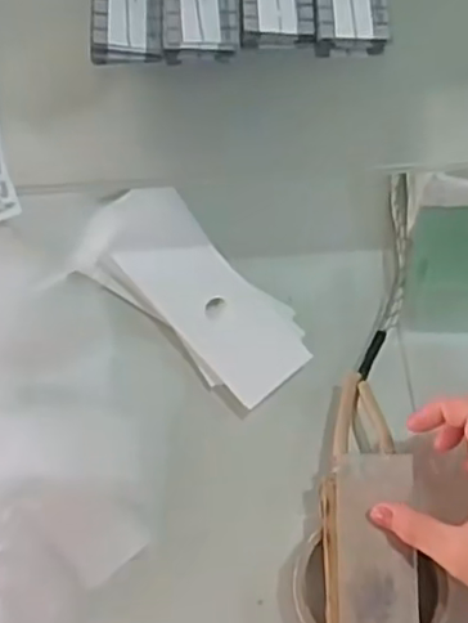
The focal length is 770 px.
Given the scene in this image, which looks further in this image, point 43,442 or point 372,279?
point 372,279

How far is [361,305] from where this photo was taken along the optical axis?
51.1cm

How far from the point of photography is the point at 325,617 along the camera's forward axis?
41.4 centimetres

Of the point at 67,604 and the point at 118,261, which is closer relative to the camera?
the point at 67,604

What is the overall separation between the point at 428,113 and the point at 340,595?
0.294 metres

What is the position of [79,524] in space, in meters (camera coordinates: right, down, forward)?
(-0.093, 0.127, 0.451)

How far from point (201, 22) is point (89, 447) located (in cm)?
25.0

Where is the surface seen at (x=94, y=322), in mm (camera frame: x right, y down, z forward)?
(-88, 9, 502)

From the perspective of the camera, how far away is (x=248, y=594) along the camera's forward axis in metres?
0.451

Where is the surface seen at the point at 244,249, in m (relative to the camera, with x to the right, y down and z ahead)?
(0.008, -0.041, 0.553)

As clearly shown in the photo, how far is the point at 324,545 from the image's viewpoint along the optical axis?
16.76 inches

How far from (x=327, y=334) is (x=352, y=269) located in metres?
0.048

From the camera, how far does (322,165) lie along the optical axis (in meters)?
0.527

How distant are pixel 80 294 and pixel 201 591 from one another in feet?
0.666

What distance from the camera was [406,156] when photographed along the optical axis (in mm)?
503

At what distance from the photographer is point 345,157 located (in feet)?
1.709

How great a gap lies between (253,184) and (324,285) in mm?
83

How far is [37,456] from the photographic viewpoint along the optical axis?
1.502ft

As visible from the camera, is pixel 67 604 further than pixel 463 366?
No

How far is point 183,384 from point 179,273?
7.2 centimetres

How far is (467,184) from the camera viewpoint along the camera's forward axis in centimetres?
47.0
